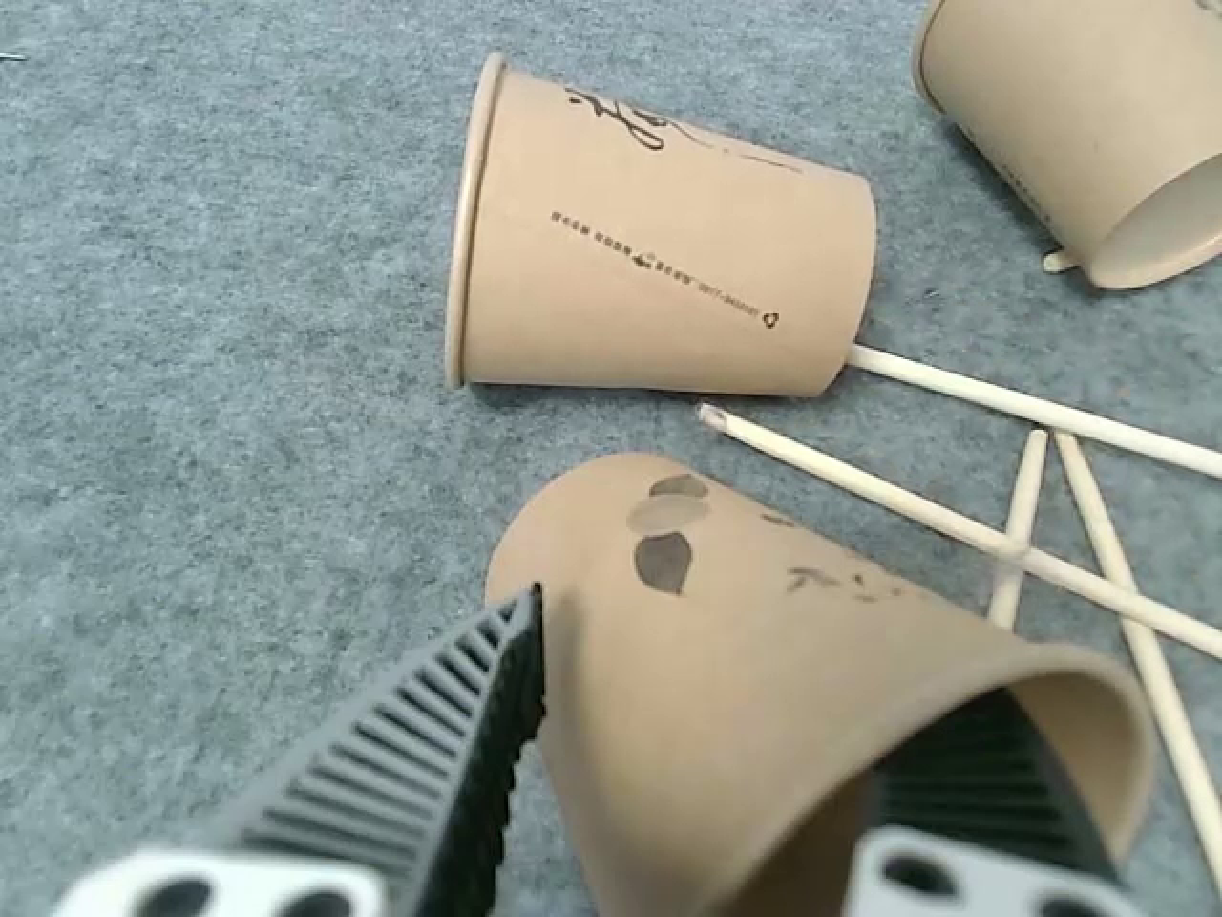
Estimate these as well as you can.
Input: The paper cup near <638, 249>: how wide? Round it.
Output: 6 cm
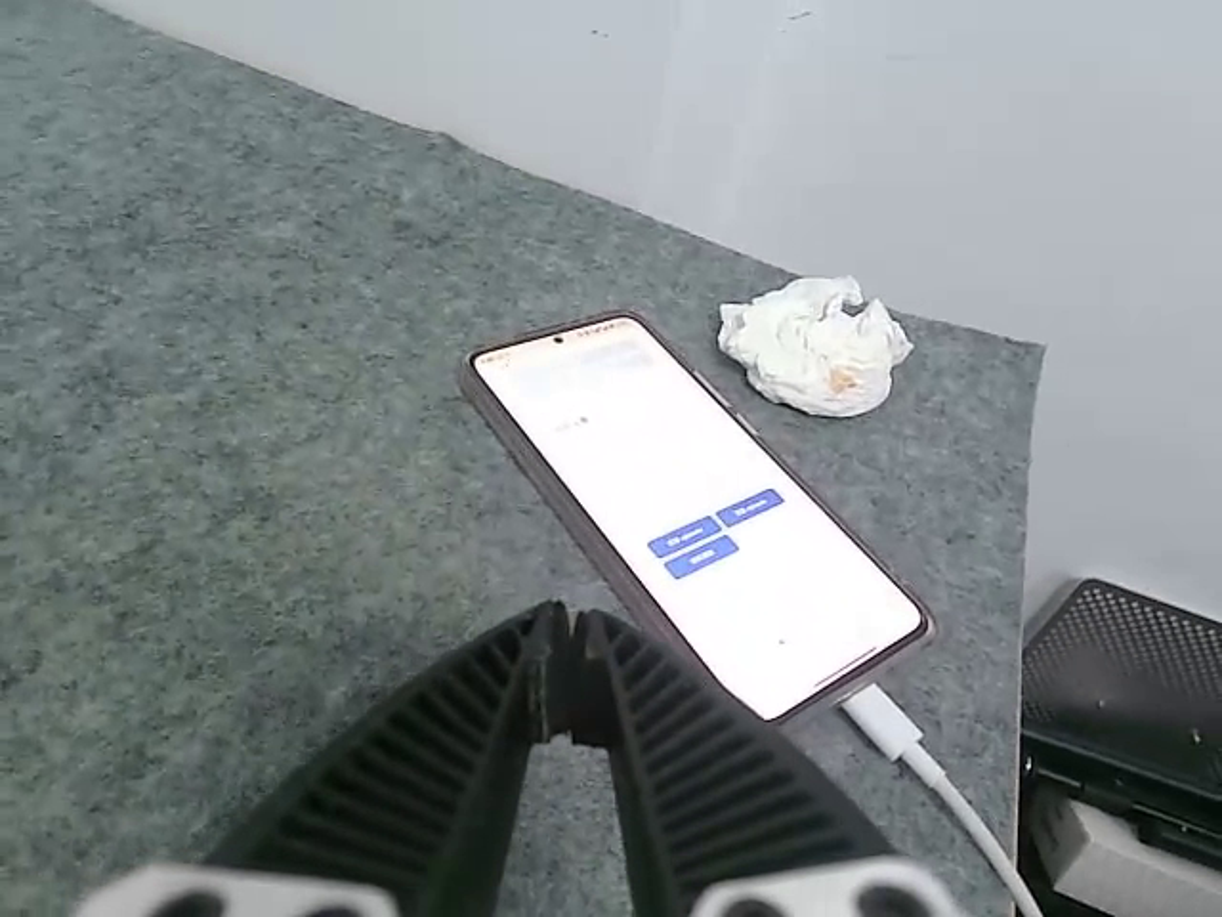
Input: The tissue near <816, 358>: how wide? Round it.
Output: 7 cm
